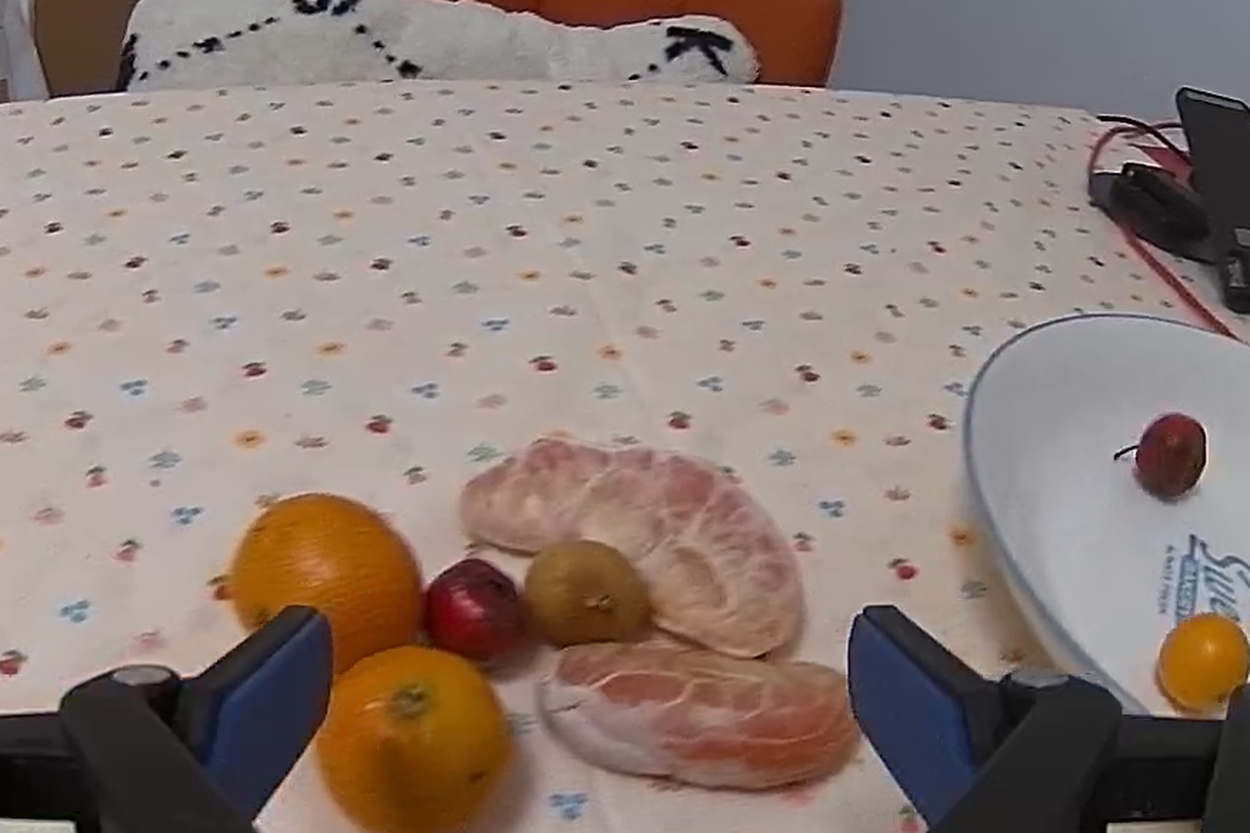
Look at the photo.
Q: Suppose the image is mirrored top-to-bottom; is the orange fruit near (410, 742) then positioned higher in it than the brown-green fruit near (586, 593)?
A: Yes.
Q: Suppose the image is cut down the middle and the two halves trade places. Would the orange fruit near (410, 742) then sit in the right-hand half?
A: Yes.
